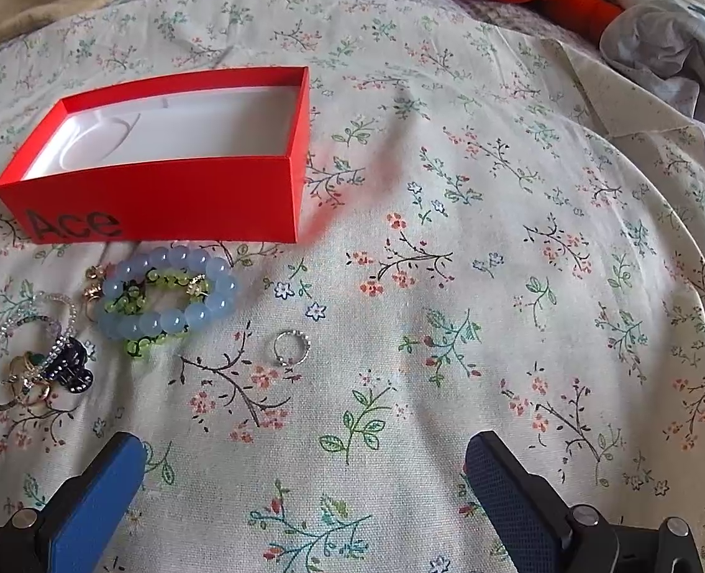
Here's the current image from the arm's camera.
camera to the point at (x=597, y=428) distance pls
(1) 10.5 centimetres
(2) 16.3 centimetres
2
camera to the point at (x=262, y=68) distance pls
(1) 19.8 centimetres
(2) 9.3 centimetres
1
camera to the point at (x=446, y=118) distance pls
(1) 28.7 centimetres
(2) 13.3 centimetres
1
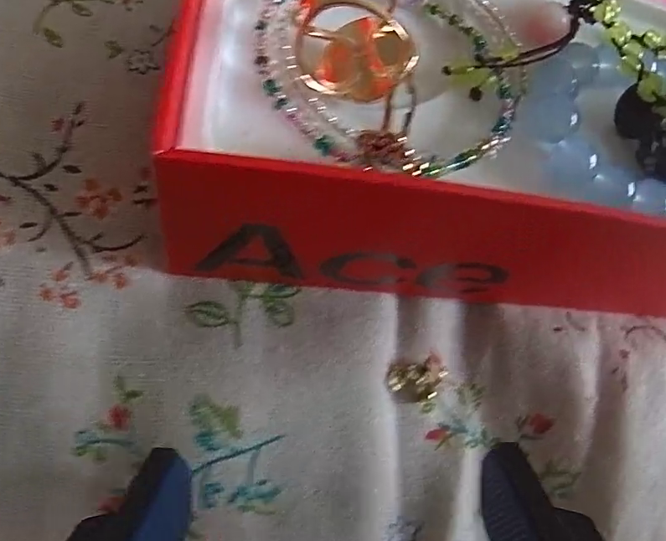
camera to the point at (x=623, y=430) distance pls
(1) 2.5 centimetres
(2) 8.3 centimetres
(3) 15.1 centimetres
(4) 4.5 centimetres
3
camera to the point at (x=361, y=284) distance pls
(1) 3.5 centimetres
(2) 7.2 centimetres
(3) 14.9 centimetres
3
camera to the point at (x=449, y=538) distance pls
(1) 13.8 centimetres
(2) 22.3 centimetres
1
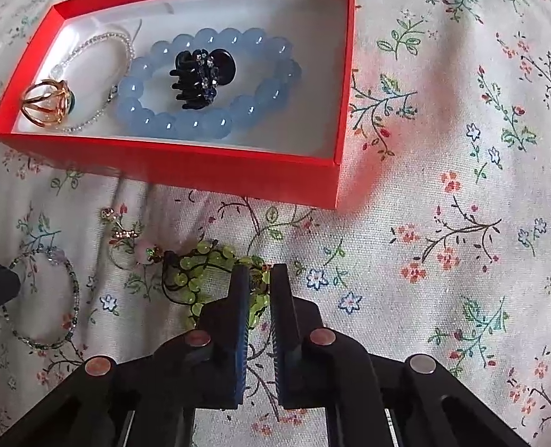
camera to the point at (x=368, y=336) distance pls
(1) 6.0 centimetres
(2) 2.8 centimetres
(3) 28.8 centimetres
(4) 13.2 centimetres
4
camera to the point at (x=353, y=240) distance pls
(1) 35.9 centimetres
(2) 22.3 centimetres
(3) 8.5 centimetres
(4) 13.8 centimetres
4
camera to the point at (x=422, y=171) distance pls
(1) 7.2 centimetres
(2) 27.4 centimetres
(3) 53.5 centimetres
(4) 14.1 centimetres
4
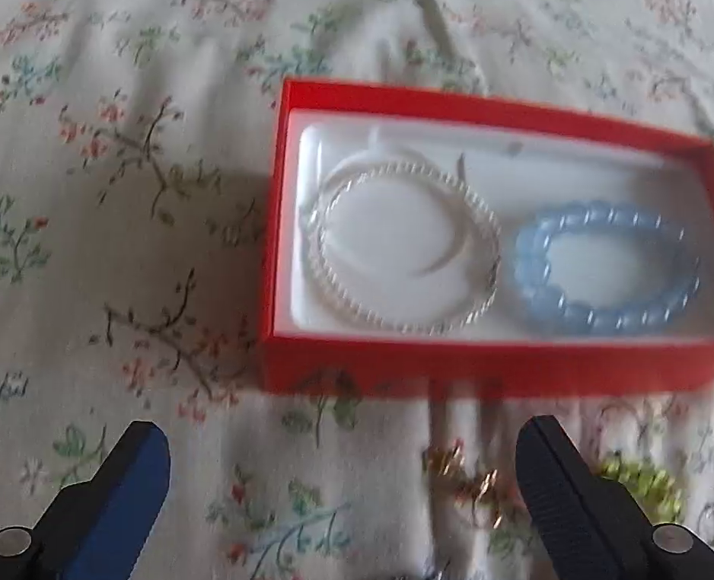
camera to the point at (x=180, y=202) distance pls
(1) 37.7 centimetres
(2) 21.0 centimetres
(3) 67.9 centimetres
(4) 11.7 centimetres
2
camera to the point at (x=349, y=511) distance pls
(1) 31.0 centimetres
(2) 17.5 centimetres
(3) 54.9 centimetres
2
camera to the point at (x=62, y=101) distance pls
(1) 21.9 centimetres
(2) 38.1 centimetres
1
